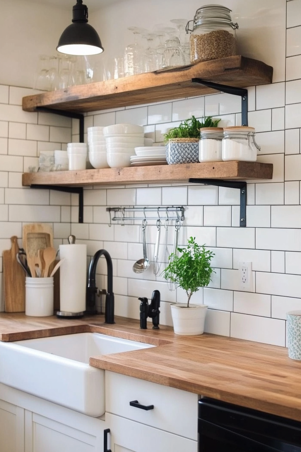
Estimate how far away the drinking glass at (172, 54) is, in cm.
241.6
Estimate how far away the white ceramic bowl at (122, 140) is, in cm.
263.5
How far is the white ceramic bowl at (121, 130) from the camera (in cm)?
265.4
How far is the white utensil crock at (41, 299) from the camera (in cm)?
297.1
